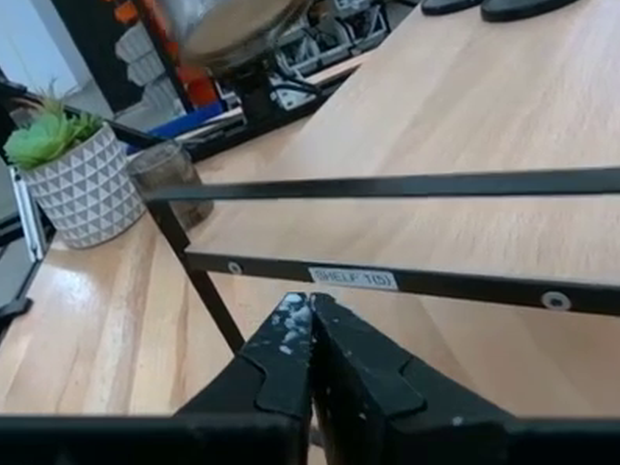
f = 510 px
deeper of pixel (86, 297) and pixel (127, 61)	Pixel (127, 61)
lens-to-pixel (285, 333) distance	8.2 cm
pixel (127, 61) ↔ pixel (108, 284) distance	282.5 cm
pixel (458, 116)-pixel (71, 295) closer to camera	Pixel (458, 116)
